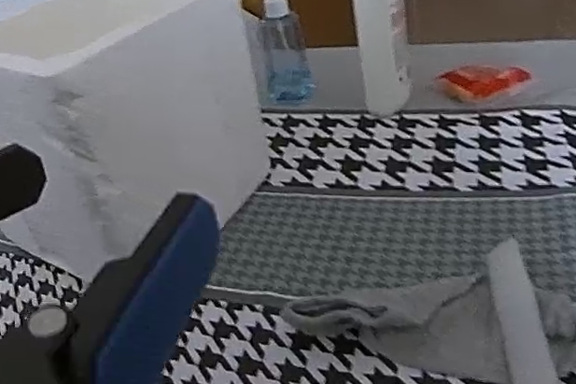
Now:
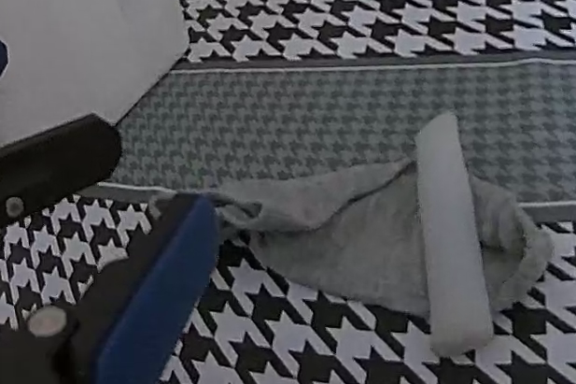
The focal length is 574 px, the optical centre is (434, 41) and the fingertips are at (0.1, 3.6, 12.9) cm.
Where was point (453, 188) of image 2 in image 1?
[520, 294]
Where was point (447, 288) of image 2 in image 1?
[523, 365]
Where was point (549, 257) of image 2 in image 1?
out of view
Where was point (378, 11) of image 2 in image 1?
[434, 149]
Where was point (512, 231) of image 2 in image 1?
[570, 324]
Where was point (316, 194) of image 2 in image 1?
[416, 300]
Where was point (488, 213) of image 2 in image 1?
[551, 312]
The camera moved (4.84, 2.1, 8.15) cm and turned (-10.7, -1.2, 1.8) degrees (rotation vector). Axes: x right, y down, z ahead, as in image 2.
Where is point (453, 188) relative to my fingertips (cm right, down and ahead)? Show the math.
Match in image 1: (520, 294)
Lens distortion: too large to triangulate
Estimated depth ≈ 21.7 cm
Right of the camera = (x − centre x) × depth ÷ focal length = (453 − 434) × 21.7 ÷ 574 = 0.7 cm
Down from the camera = (y − centre y) × depth ÷ focal length = (188 − 41) × 21.7 ÷ 574 = 5.6 cm
Offset = (right, down, depth) − fingertips = (0.7, 5.6, 21.7) − (0.1, 3.6, 12.9) = (0.6, 2.0, 8.8) cm
If I closed now, would that point be between the fingertips? no
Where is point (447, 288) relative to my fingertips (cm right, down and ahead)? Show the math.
Match in image 1: (523, 365)
Lens distortion: too large to triangulate
Estimated depth ≈ 18.1 cm
Right of the camera ≈ 0.5 cm
Down from the camera ≈ 8.4 cm
Offset = (right, down, depth) − fingertips = (0.5, 8.4, 18.1) − (0.1, 3.6, 12.9) = (0.4, 4.8, 5.2) cm
If I closed now, would that point be between the fingertips? no
